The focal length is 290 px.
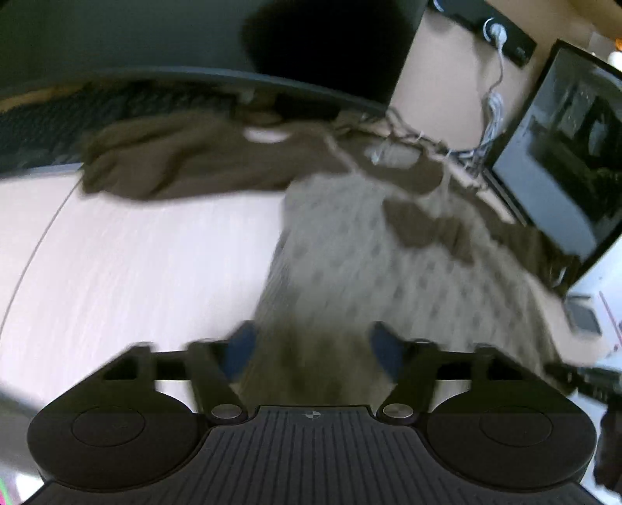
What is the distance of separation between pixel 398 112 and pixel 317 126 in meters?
0.198

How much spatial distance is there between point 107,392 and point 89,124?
35.3 cm

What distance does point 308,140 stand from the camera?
15.11 inches

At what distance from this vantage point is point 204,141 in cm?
28.7

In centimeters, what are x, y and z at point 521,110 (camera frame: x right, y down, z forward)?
(49.0, -31.9, 49.7)

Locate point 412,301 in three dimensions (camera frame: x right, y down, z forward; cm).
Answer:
(8.3, 5.1, 23.7)

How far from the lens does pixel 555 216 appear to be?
1.269 ft

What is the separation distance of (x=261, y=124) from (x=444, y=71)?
390 mm

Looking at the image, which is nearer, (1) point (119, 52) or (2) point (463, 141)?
(1) point (119, 52)

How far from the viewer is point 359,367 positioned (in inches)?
7.30

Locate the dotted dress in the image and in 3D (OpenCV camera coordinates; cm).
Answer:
(388, 272), at (6.5, 2.6, 25.3)

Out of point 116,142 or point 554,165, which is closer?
point 116,142

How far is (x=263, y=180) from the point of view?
30.2 cm

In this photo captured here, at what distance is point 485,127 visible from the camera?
0.545 m

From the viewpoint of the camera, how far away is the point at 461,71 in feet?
1.504

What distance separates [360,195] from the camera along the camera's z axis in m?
0.322

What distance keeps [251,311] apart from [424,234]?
199 mm

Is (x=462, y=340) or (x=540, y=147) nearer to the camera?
(x=462, y=340)
